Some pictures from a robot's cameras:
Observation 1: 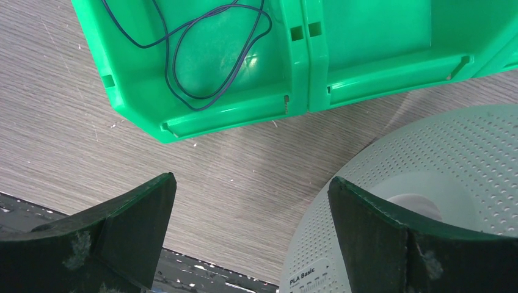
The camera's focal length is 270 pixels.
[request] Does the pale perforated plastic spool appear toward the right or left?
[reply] right
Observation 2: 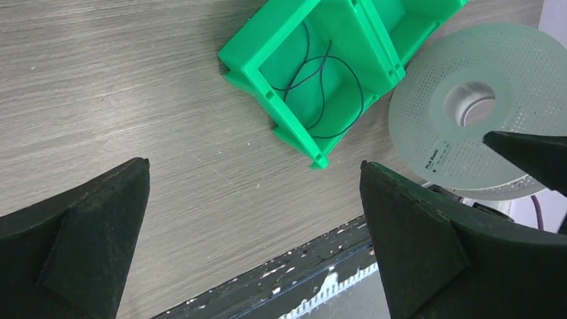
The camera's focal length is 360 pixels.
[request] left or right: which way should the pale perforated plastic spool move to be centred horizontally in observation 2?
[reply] left
